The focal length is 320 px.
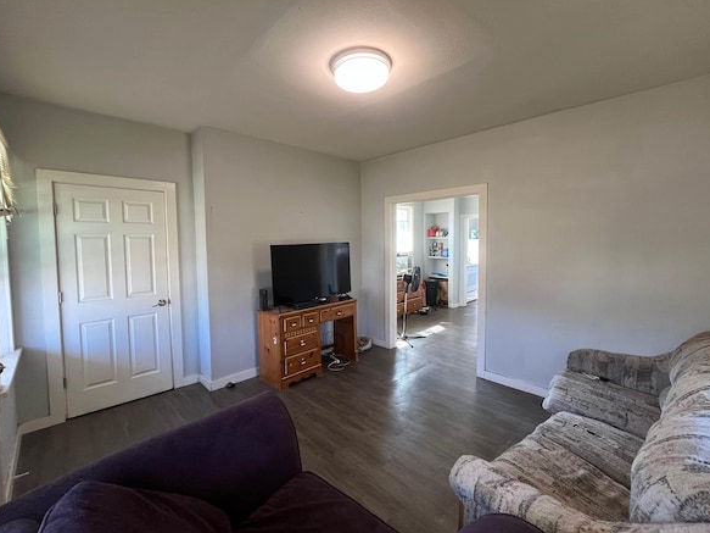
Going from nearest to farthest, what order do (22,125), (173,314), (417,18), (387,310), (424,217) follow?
(417,18), (22,125), (173,314), (387,310), (424,217)

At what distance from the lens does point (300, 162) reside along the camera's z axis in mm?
3957

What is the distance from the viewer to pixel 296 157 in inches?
154

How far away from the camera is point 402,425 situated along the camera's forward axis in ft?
8.83

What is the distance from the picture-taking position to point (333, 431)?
2.62 metres

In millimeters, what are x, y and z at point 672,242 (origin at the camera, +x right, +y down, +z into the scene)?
(2360, -182, 2361)

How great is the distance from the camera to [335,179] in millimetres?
4349

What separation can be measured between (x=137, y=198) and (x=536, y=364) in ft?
13.6

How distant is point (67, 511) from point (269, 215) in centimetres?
311

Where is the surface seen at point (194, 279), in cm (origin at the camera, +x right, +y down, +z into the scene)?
(-172, 14, 346)

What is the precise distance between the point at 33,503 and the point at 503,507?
60.4 inches

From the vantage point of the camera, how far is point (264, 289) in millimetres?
3623

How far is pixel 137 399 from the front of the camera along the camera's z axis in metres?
3.13

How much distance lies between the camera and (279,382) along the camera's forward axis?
3.37m

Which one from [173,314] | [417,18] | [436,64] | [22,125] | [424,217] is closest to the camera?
[417,18]

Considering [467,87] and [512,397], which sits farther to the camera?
[512,397]

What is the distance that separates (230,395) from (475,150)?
140 inches

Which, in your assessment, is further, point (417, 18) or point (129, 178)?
point (129, 178)

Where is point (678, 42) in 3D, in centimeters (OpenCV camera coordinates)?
(185, -128, 179)

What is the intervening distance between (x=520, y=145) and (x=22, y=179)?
427cm

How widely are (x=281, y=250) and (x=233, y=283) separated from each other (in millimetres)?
620

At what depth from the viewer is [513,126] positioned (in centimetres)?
309

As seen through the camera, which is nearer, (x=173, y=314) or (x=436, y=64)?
(x=436, y=64)
